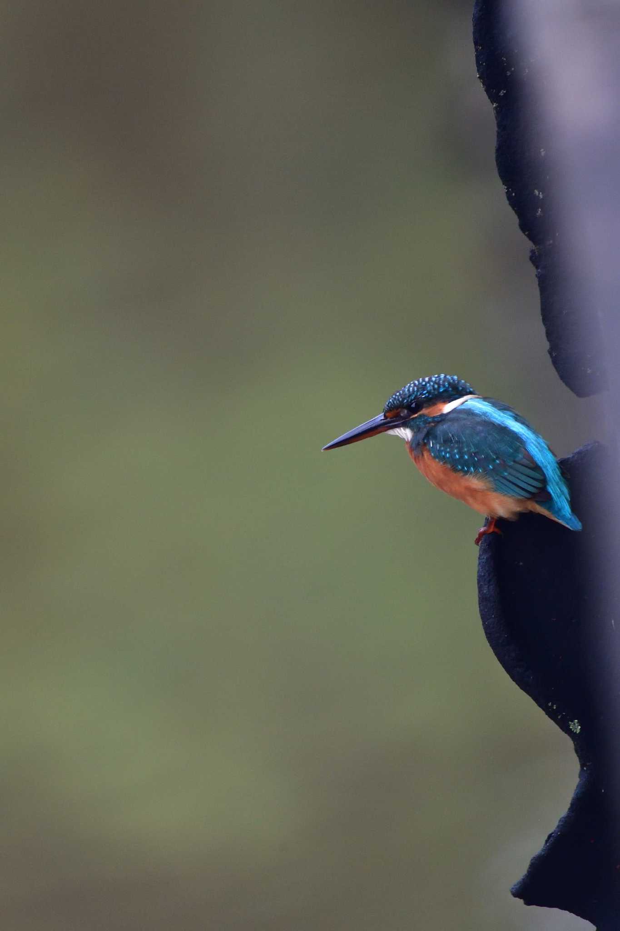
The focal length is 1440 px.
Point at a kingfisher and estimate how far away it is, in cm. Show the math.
Pixel: (472, 450)
Edge pixels: (387, 401), (580, 522)
Span in pixels = √((580 − 387)² + (522 − 401)²) = 228 px
Real span ≈ 10.5 cm
Distance = focal length × real span / span in pixels = 1440 × 10.5 / 228 = 66.3 cm
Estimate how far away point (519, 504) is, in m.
0.64
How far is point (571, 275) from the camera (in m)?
0.61
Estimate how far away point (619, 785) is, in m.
0.62
